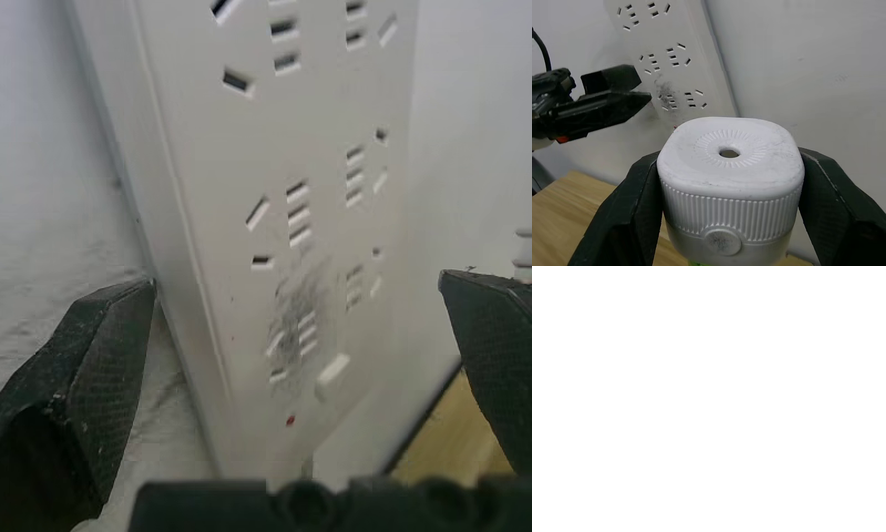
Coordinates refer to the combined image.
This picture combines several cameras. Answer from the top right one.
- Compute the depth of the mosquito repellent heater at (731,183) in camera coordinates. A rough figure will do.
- about 0.07 m
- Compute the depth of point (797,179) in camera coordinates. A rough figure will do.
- about 0.07 m
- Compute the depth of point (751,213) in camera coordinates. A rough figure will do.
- about 0.07 m
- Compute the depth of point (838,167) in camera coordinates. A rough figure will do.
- about 0.07 m
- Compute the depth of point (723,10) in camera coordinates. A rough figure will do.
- about 0.18 m
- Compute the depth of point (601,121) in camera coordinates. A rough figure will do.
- about 0.18 m
